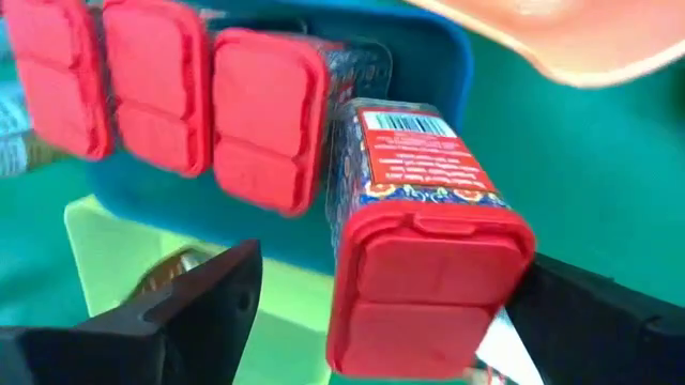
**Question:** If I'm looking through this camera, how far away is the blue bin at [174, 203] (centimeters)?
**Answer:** 20.1cm

